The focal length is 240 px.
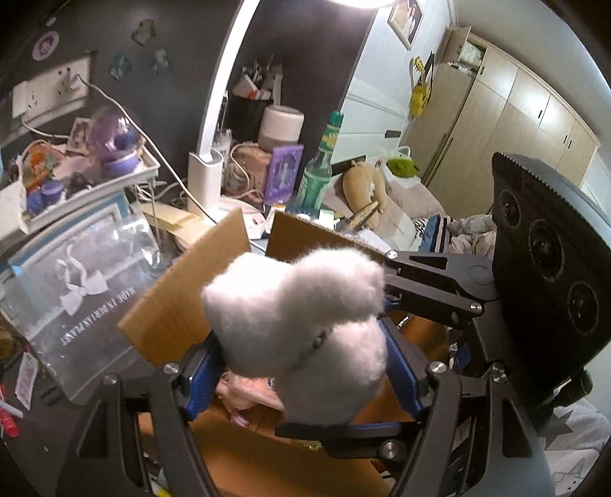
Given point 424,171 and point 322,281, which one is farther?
point 424,171

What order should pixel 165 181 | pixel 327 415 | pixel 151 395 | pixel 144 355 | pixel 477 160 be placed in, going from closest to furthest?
pixel 151 395 → pixel 327 415 → pixel 144 355 → pixel 165 181 → pixel 477 160

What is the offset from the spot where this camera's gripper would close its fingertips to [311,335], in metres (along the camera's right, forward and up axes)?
(0.003, -0.052, 0.008)

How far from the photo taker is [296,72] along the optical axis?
16.22 inches

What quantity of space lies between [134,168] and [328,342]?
0.29m

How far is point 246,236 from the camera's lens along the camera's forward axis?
193mm

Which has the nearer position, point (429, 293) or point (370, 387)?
point (370, 387)

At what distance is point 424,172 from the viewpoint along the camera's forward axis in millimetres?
2199

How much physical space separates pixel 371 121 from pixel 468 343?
107.9 cm

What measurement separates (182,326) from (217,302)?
0.221 ft

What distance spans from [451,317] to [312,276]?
9.3 centimetres

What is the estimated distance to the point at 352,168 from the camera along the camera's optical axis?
2.892 ft

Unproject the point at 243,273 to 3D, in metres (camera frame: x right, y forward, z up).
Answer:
(-0.026, 0.097, -0.006)

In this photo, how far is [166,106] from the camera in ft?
1.06

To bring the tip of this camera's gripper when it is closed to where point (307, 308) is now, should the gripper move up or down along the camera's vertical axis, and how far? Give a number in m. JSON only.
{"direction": "up", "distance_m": 0.019}

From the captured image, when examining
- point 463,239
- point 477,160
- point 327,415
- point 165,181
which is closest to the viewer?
point 327,415

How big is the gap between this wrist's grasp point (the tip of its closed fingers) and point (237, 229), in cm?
9.3

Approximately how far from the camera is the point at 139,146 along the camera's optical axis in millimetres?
245

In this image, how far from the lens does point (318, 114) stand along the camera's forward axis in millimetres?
448

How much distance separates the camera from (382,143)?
4.007 ft

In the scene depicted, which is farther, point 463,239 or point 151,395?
point 463,239

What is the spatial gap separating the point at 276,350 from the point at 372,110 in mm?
1095

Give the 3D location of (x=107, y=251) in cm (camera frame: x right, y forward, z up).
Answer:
(-23.0, 20.2, 0.8)

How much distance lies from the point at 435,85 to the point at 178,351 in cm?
279.6

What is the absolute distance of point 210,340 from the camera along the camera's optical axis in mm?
92

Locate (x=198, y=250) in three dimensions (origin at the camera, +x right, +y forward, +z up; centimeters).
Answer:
(-6.9, 14.2, 0.5)

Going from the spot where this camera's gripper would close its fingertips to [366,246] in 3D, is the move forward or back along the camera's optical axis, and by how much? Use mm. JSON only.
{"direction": "forward", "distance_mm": 50}
